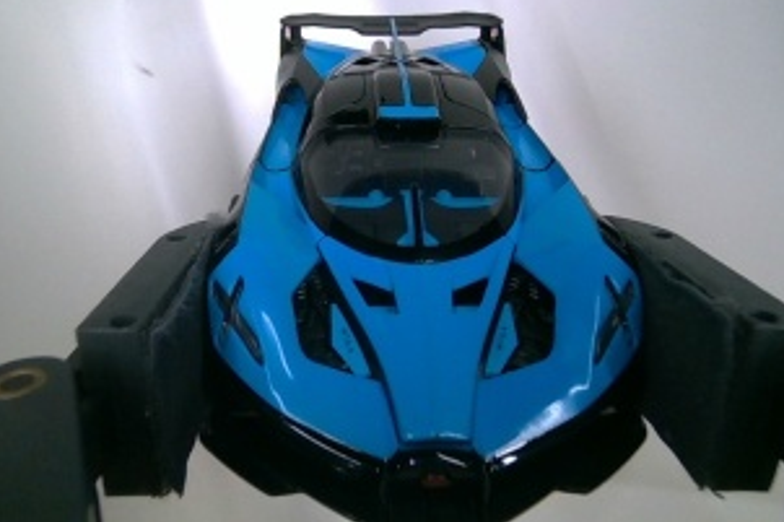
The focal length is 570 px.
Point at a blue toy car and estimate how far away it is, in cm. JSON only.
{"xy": [427, 299], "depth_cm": 7.6}
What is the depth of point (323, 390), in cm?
7.1
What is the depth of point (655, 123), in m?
0.246
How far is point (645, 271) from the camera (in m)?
0.083
